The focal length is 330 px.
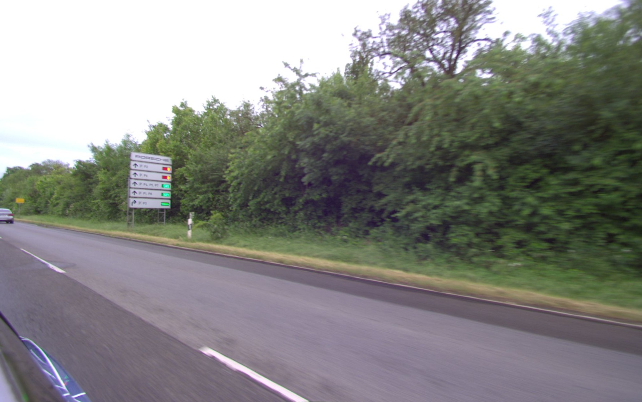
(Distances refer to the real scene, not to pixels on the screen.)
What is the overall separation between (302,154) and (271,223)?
4.16 meters

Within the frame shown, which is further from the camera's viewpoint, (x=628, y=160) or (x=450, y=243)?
(x=450, y=243)

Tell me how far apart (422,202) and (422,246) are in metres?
1.43

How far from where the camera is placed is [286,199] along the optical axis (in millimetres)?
17103

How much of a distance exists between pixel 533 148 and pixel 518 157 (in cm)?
54

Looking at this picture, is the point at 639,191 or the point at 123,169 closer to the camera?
the point at 639,191

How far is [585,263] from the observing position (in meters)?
7.54

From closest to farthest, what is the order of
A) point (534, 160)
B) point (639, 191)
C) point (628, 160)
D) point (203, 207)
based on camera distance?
point (639, 191) < point (628, 160) < point (534, 160) < point (203, 207)

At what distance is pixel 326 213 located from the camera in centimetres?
1584

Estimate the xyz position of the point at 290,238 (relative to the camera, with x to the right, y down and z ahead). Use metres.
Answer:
(-1.10, 1.60, 14.38)

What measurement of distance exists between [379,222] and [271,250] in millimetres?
5026

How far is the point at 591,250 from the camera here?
7.62 metres

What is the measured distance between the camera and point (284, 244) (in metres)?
11.9

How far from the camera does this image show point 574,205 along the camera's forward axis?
8199 mm

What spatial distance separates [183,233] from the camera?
17212 mm

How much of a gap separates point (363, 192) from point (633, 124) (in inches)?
327

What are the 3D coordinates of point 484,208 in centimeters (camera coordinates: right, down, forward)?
(482, 23, 957)

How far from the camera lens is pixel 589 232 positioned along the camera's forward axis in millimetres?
8326

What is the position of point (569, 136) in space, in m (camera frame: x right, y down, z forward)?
(6.68, -1.61, 8.78)

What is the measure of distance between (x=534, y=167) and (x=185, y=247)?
11810 mm

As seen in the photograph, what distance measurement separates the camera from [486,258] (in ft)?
28.0

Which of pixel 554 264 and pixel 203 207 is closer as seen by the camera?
pixel 554 264

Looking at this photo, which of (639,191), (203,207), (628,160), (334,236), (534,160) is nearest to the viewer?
(639,191)
